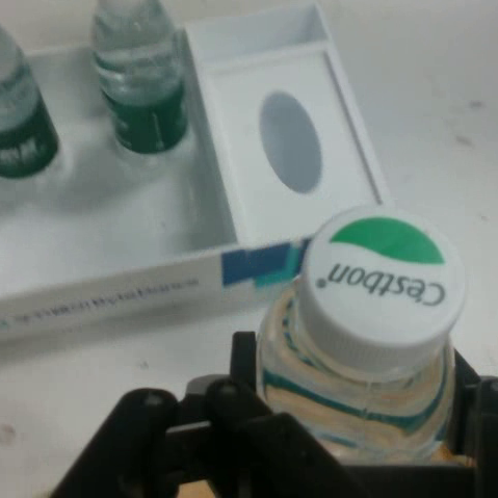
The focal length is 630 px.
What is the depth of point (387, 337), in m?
0.122
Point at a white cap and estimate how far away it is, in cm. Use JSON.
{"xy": [381, 290], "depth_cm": 12.8}
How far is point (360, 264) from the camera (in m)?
0.133
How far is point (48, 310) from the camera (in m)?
0.434
